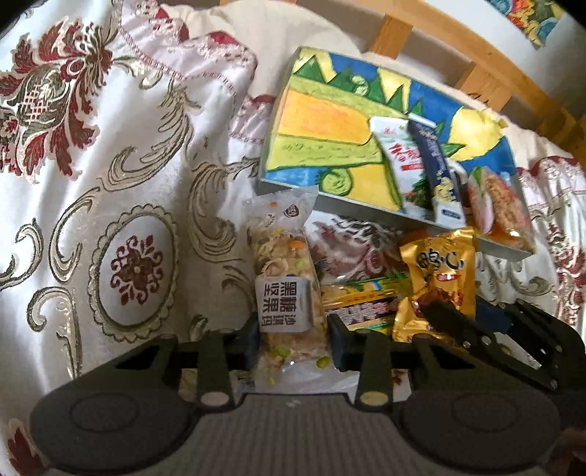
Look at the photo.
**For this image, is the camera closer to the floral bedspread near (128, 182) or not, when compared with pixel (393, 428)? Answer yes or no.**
No.

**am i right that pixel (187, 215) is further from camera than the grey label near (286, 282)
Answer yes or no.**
Yes.

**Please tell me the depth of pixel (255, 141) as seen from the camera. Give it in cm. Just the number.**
27.7

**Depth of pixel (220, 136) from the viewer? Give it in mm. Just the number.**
227

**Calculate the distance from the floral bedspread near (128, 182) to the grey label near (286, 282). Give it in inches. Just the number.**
5.1

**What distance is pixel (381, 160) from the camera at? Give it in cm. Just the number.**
28.9

